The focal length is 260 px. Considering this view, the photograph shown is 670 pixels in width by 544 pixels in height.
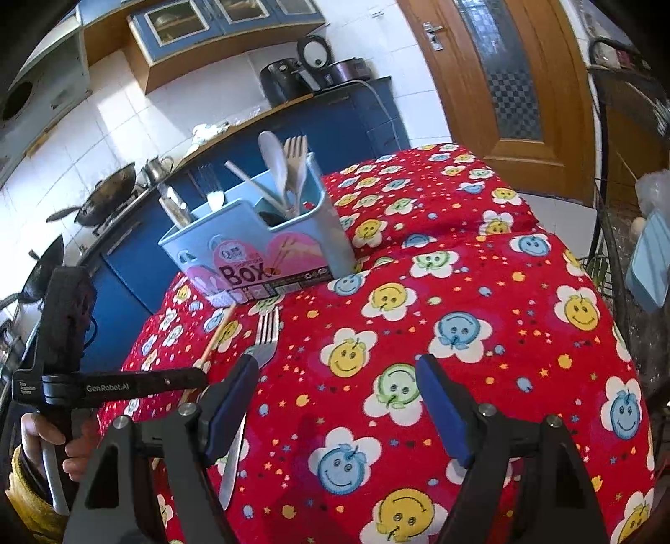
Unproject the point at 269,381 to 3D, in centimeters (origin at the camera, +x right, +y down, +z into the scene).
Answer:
(-4.9, 6.8, 17.8)

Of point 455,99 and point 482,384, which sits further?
point 455,99

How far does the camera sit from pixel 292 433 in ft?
0.459

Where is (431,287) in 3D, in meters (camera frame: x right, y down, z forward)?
(0.070, -0.002, 0.180)

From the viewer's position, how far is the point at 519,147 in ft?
3.057

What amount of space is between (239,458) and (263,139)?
10.18 inches

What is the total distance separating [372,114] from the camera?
1120 mm

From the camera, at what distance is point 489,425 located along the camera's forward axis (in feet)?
0.205

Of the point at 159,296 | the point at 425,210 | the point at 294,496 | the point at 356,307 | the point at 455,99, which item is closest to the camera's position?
the point at 294,496

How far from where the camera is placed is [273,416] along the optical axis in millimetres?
154

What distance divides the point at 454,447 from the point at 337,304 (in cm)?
15.3

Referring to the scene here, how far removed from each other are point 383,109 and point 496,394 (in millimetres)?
1518

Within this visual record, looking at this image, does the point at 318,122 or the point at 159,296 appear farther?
the point at 318,122

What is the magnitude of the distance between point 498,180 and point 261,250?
0.285m

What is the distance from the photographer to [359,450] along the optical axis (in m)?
0.117

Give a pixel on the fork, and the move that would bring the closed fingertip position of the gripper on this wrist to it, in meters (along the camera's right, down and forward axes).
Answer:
(264,335), offset (-0.062, 0.002, 0.085)

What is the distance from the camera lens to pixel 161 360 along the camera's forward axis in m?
0.263

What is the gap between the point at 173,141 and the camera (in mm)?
931
